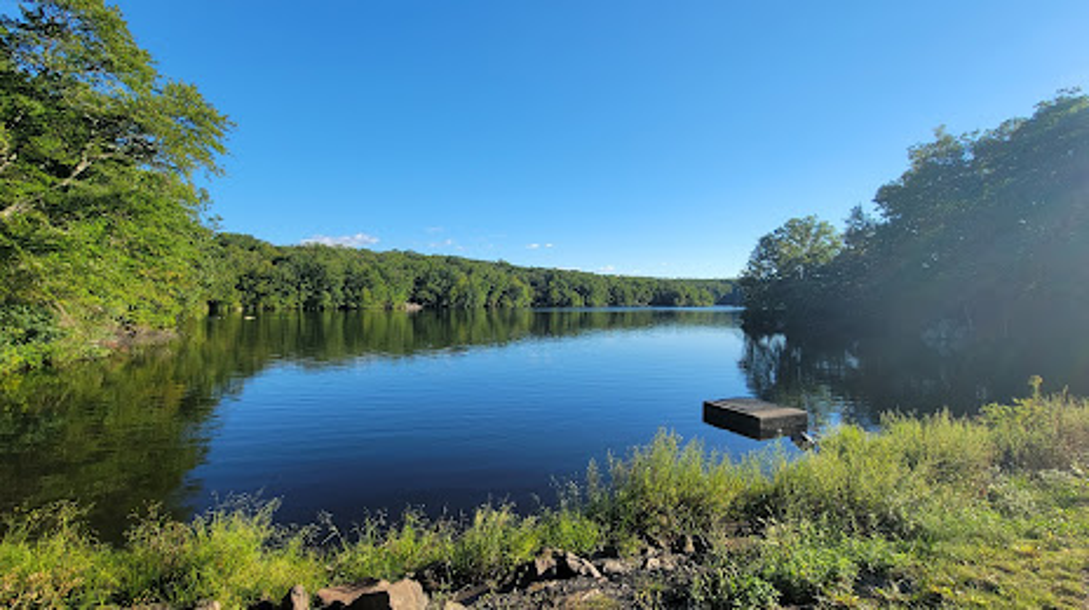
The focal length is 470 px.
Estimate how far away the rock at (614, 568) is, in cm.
541.8
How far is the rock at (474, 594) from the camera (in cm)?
495.1
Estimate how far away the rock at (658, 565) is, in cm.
548.0
